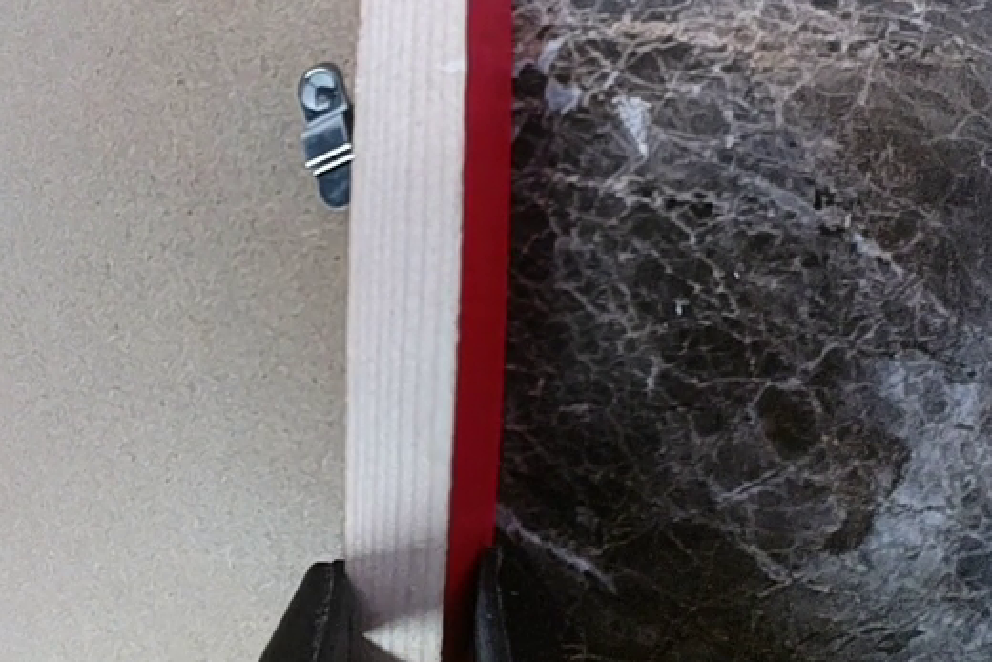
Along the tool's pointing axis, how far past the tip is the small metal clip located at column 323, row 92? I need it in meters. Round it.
That'd be 0.04 m.

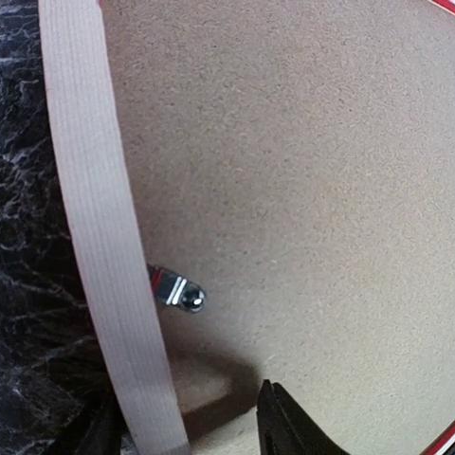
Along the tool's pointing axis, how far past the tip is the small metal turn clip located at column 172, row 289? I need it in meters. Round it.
That'd be 0.01 m.

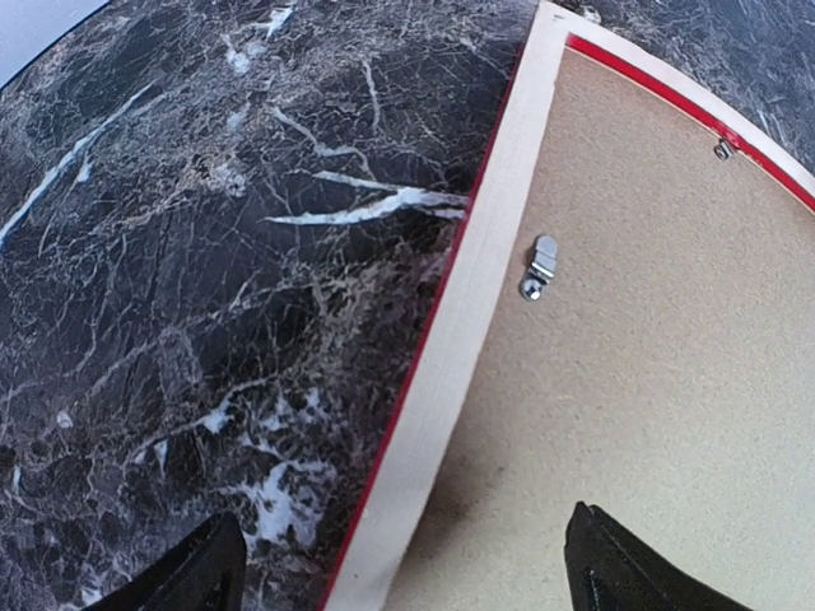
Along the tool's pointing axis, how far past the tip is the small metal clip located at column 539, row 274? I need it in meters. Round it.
That'd be 0.06 m.

